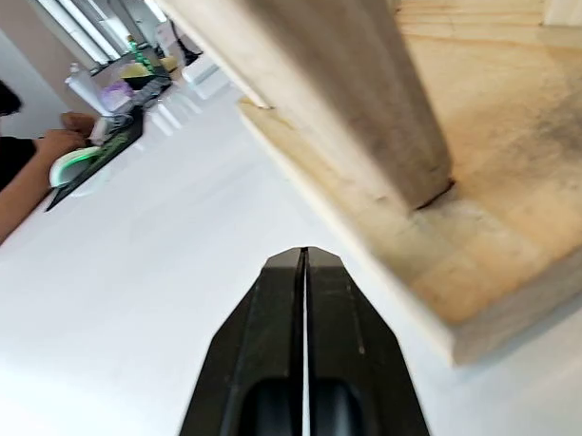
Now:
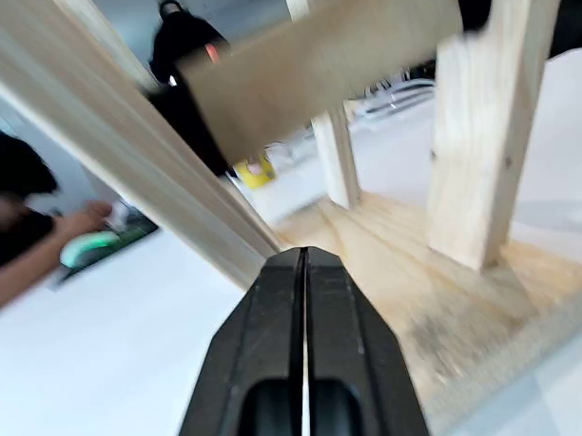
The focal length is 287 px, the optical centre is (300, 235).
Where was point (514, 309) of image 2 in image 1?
out of view
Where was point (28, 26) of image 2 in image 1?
out of view
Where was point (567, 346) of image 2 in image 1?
out of view
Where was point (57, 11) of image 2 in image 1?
out of view
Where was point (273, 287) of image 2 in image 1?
on the gripper
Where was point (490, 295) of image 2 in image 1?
out of view
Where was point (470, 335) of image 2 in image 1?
out of view
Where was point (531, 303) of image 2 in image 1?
out of view
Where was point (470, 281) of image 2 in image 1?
out of view
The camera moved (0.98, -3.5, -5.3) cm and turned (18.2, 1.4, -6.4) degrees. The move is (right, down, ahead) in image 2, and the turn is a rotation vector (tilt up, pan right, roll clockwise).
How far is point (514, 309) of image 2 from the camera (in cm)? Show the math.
In image 1: out of view, so can't triangulate
Depth ≈ 12.5 cm
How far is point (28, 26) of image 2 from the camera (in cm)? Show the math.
In image 1: out of view, so can't triangulate
Depth ≈ 6.0 cm
